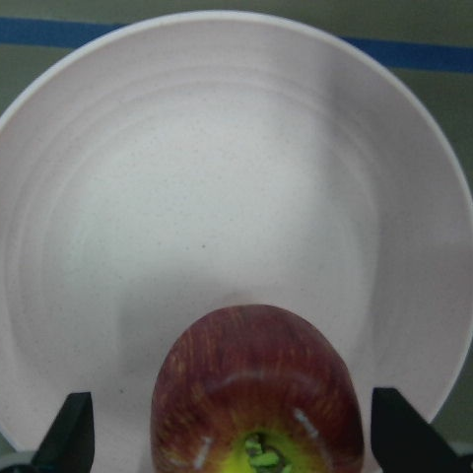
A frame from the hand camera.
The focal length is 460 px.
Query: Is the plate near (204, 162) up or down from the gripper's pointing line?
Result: up
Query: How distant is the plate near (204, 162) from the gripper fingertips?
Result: 0.092 metres
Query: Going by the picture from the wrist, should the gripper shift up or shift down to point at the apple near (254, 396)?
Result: up
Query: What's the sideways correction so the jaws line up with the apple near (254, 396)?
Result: 0.005 metres right
